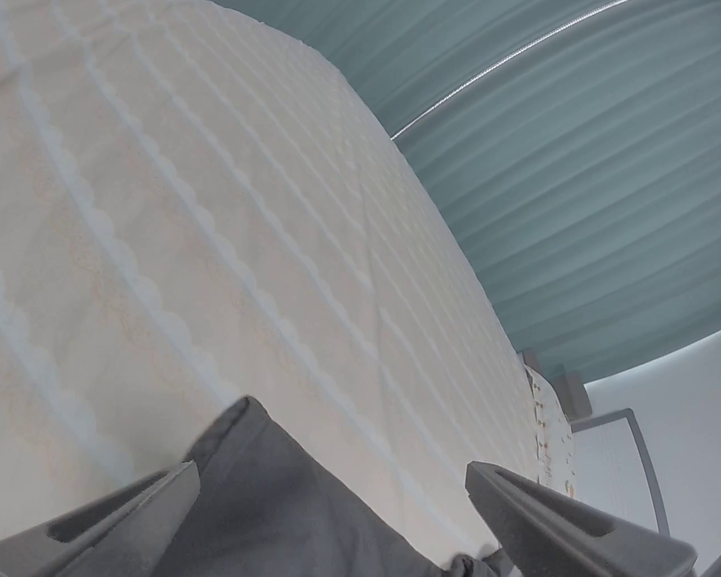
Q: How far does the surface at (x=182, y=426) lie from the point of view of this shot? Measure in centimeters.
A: 13.4 cm.
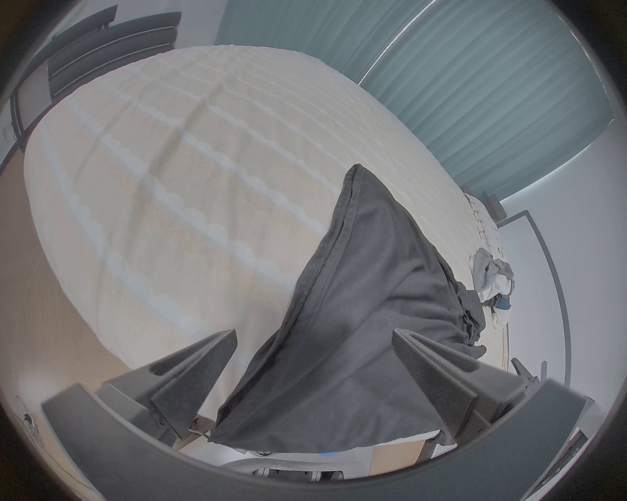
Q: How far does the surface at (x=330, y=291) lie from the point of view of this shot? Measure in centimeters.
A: 17.1 cm.
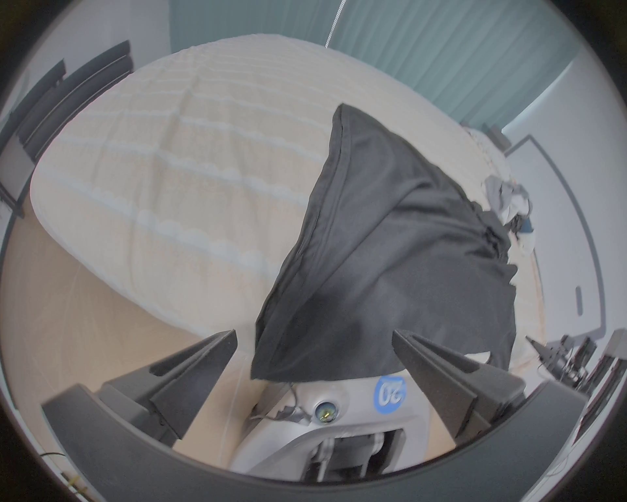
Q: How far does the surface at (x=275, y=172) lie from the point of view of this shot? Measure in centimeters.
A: 17.5 cm.
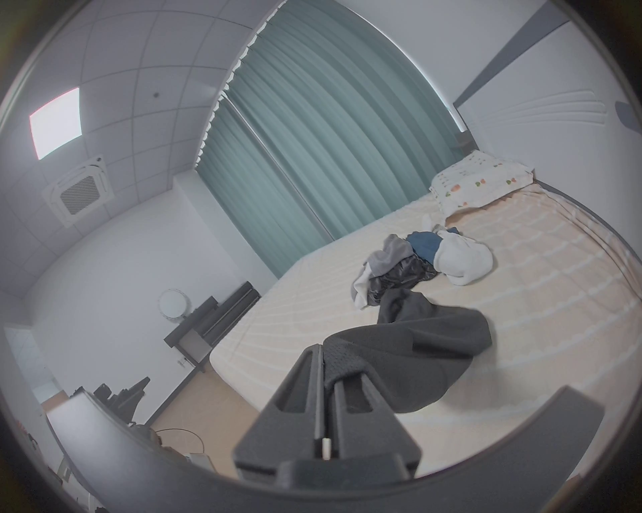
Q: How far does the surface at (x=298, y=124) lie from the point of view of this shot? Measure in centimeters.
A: 153.6 cm.
